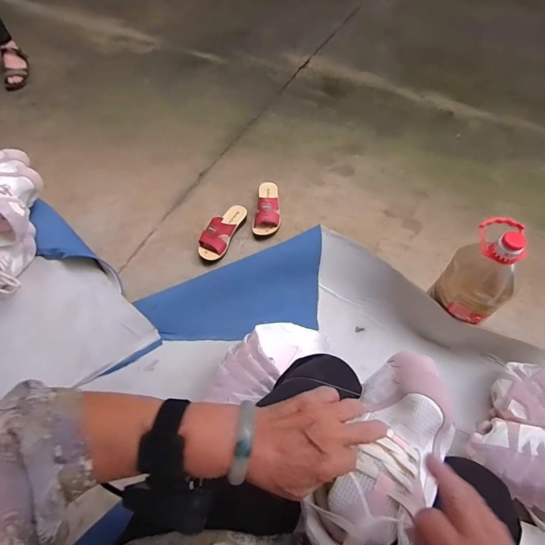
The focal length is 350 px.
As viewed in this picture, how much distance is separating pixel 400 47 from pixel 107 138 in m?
1.55

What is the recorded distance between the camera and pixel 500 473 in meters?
0.70

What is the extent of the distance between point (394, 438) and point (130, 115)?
1.62 meters

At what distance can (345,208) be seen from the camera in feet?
4.05

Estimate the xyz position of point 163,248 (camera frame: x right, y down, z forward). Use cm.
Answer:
(-34.1, -7.4, 111.7)

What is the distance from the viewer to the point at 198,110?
1521mm

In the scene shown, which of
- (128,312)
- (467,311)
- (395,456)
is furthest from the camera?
(128,312)

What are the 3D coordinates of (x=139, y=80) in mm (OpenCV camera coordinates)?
(-606, -871, 1662)

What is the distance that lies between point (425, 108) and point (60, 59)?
1.79 m

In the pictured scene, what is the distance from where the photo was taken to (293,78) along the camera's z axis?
1.72 meters

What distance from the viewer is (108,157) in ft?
4.69

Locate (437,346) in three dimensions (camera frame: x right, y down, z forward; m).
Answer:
(0.417, 0.189, 0.882)

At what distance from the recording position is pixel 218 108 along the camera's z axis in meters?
1.53

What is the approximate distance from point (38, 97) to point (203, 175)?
91.0 cm

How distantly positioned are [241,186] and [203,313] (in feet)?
1.65

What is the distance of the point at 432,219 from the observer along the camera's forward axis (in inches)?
48.32

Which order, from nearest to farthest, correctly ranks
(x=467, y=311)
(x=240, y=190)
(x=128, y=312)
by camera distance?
(x=467, y=311), (x=128, y=312), (x=240, y=190)

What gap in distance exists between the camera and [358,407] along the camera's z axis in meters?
0.33

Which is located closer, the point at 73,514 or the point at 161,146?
the point at 73,514

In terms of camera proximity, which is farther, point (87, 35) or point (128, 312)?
point (87, 35)

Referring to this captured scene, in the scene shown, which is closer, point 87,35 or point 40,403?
point 40,403

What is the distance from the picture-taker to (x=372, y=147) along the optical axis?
1.43m

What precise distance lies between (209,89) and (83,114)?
1.803 feet
